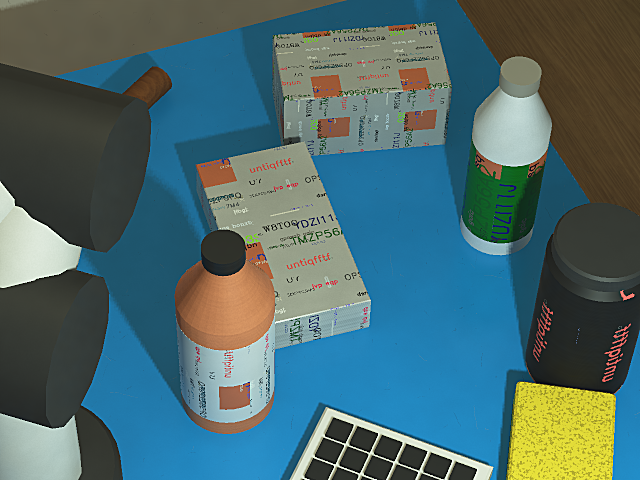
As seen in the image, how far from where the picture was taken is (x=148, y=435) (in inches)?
49.52

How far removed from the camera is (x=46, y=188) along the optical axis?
3.335 feet

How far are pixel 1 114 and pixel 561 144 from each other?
67.49 inches

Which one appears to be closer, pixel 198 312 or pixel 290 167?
pixel 198 312

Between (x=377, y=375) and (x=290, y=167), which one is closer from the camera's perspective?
(x=377, y=375)

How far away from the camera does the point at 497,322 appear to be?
133.1 centimetres

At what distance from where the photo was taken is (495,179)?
4.290 ft

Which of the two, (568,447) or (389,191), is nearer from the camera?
(568,447)

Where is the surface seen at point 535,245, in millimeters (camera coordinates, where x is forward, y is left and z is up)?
(1382, -173, -4)

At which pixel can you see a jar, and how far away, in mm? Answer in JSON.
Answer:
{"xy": [587, 300], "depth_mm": 1184}

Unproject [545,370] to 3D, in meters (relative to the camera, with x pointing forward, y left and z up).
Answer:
(1.266, -0.166, -0.096)

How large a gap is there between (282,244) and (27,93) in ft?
1.14

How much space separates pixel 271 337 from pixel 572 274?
0.702 feet

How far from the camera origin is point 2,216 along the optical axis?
1.03m

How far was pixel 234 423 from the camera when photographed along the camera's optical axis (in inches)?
49.23

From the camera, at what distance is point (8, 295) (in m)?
1.03

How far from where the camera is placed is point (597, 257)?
46.48 inches

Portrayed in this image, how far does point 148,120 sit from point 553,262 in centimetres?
30.9
